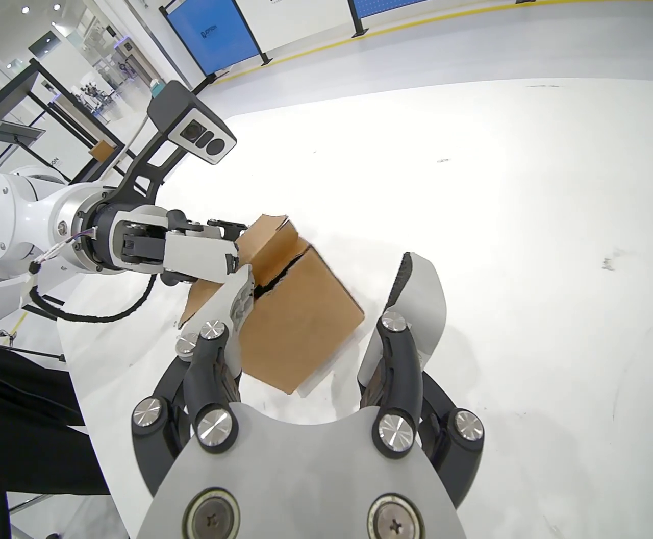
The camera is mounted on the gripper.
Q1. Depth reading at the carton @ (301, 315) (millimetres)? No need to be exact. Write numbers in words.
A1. one hundred fifty-four millimetres

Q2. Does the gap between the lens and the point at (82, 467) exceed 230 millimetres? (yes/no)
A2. yes

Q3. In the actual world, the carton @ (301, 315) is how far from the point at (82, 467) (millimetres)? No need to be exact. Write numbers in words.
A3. seven hundred ninety-eight millimetres

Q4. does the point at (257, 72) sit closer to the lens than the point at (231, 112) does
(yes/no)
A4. no

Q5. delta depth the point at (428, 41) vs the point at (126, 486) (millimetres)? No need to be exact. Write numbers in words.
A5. one thousand five hundred twenty millimetres

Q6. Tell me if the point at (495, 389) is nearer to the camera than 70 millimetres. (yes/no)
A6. no

